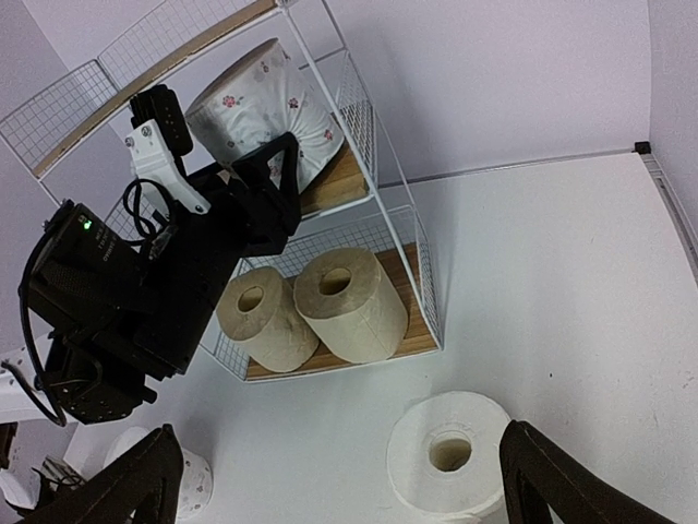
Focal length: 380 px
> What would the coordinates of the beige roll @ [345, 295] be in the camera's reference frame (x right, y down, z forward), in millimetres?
(4, 36, 412)
